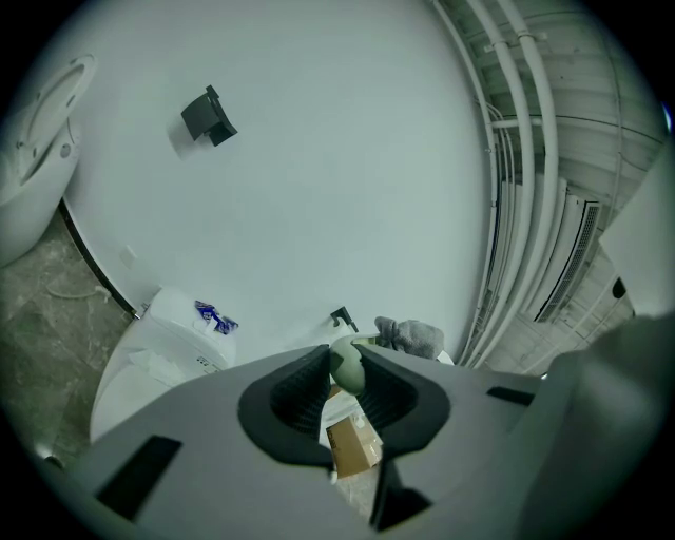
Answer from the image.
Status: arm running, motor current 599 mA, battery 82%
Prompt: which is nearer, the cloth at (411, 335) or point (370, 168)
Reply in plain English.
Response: The cloth at (411, 335).

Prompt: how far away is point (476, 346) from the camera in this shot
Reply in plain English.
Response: That's 1863 millimetres.

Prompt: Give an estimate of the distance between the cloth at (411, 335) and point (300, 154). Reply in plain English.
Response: About 663 millimetres, straight-line.

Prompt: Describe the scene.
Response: A wide fisheye view shows a bathroom with a pale wall, a toilet with its lid up and a grey floor. A black fixture is mounted on the wall, and white pipes run along the ceiling. Black gripper jaws hold a pale green object in the foreground, near a grey cloth-like item.

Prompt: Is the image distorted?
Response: Yes, strong fisheye curvature with dark corners.

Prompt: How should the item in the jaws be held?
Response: Gently but firmly, without squeezing hard.

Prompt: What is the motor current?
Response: The motor current is 599 mA.

